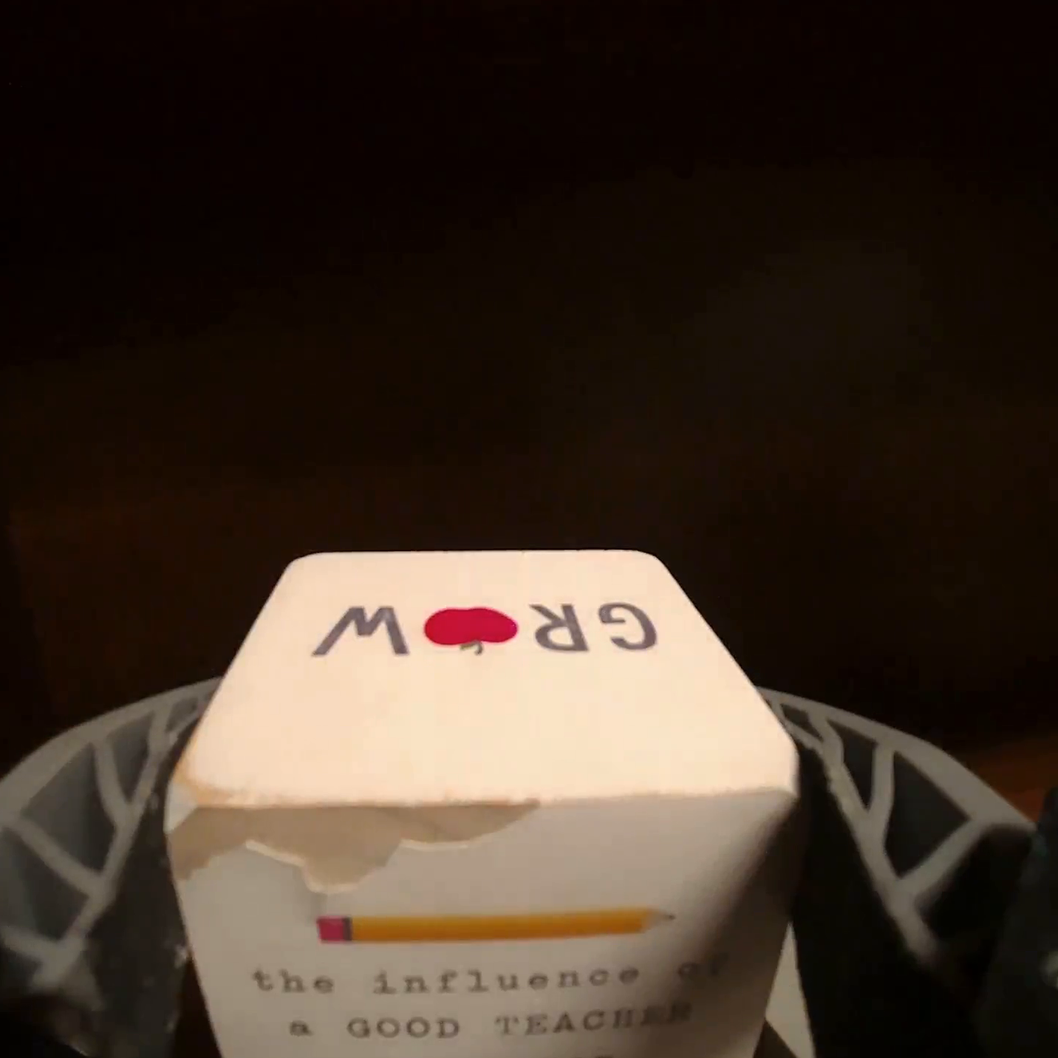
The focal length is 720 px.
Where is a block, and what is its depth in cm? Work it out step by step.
Pixel: (482, 843)
Edge pixels: (172, 860), (799, 854)
Apparent size = sqrt((799 - 172)**2 + (860 - 854)**2) = 627 px
Real size ~ 7.0 cm
Distance = focal length * real size / apparent size = 720 * 7.0 / 627 = 8.0 cm
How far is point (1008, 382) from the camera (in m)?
0.343
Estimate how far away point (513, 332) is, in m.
0.346
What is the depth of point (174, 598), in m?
0.376
